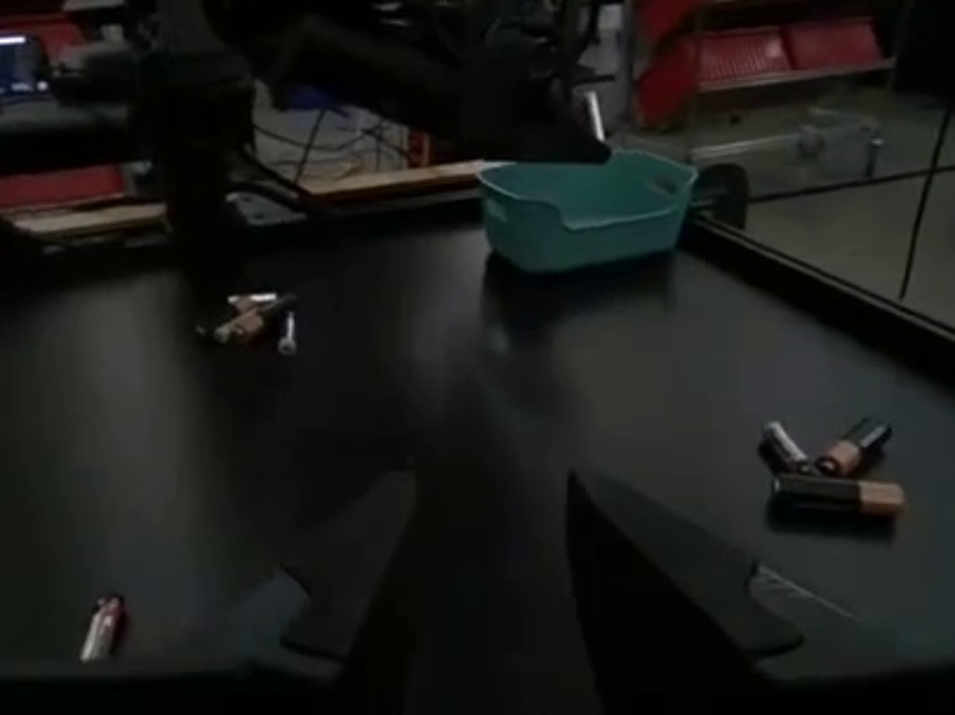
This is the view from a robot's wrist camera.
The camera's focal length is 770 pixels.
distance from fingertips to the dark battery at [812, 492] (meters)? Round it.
roughly 0.27 m
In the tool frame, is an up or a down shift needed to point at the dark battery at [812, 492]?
down
